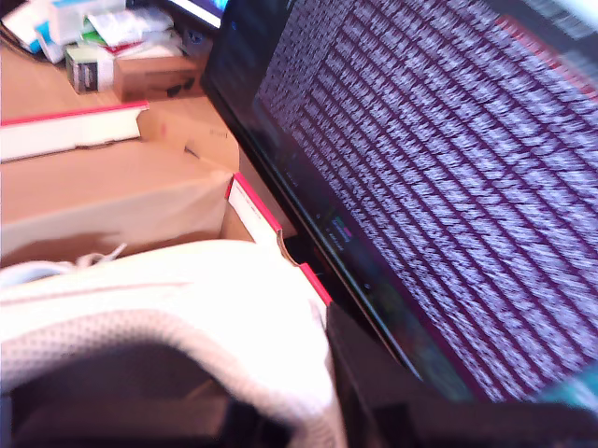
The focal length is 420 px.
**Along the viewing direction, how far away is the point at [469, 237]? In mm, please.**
287 millimeters

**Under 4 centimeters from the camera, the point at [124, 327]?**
no

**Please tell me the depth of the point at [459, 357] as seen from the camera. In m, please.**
0.117 meters

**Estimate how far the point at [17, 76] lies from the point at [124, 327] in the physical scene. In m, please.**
0.638 meters

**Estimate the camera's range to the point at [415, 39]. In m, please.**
0.296 meters

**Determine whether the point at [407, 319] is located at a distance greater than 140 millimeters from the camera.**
yes

